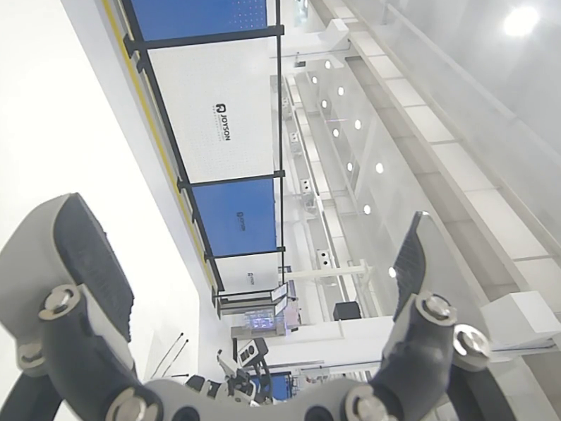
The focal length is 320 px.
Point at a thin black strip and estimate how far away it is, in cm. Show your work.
Position in the image: (140, 44)
Endpoints: (132, 47), (284, 29)
Apparent span = √((284 - 132)² + (47 - 29)²) = 153 px
Actual span ≈ 101.8 cm
Distance from the camera = focal length · actual span / apparent span = 320 · 101.8 / 153 = 212.9 cm
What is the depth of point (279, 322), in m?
3.830
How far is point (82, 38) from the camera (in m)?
1.610
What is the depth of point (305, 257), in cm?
583.3
